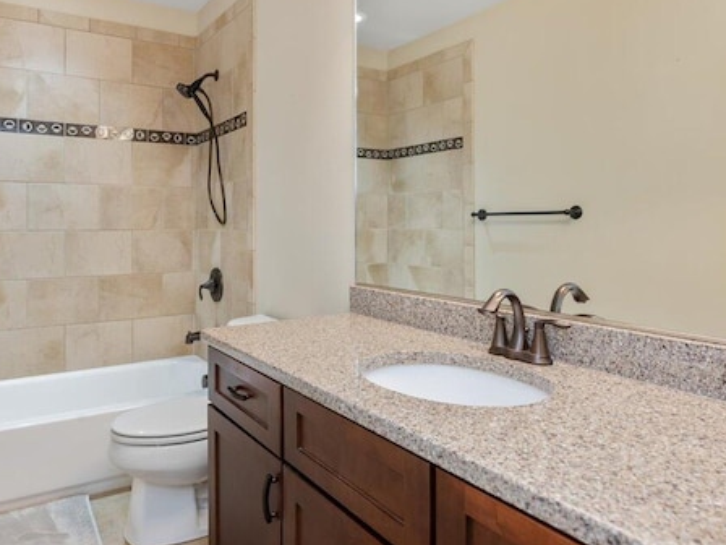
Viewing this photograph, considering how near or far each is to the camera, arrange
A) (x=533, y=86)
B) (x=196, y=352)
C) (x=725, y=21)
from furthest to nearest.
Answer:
1. (x=196, y=352)
2. (x=533, y=86)
3. (x=725, y=21)

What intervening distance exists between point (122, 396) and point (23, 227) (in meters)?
1.06

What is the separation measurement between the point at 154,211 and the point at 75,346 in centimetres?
90

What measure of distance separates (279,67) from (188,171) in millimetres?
1165

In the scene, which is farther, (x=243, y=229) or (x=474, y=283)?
(x=243, y=229)

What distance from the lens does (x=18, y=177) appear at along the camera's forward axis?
2756mm

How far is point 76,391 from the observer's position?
281 cm

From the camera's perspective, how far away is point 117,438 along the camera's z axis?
1914 mm

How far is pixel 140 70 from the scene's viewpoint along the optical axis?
3.10m

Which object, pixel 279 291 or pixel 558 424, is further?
pixel 279 291

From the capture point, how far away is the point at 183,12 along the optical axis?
3235mm

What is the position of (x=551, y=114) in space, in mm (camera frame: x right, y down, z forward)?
(446, -376, 1380)

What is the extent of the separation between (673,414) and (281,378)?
28.3 inches

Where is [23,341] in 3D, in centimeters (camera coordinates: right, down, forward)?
(-183, 37, 277)

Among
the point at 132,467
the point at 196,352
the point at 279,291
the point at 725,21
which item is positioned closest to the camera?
the point at 725,21

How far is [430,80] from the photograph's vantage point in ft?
5.60

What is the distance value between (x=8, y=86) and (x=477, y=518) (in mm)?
3081

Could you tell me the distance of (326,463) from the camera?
1038 mm

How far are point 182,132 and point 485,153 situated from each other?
7.53 feet

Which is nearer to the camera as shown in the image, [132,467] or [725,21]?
[725,21]

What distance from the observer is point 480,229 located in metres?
1.56

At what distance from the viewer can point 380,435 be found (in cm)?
90

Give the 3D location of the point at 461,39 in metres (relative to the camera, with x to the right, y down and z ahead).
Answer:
(0.27, -0.66, 1.61)
